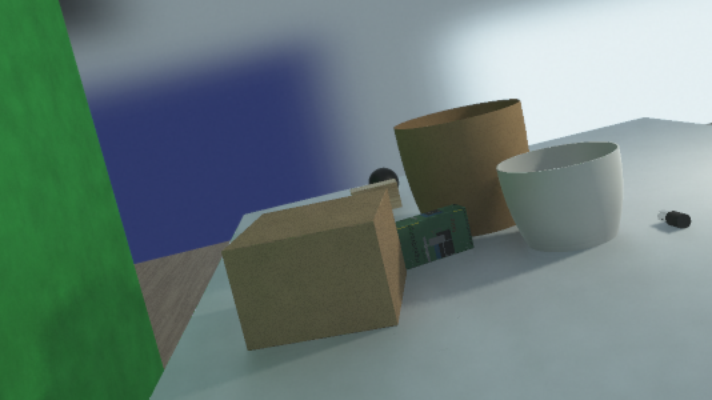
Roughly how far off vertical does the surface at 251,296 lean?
0 deg

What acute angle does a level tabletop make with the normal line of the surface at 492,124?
0 deg

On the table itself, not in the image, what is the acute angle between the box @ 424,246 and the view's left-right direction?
16 deg

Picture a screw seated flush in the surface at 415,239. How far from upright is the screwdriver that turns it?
90 deg

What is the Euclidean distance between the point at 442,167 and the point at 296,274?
257 millimeters

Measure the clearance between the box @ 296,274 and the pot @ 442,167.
97 millimeters

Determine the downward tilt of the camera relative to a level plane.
11 deg

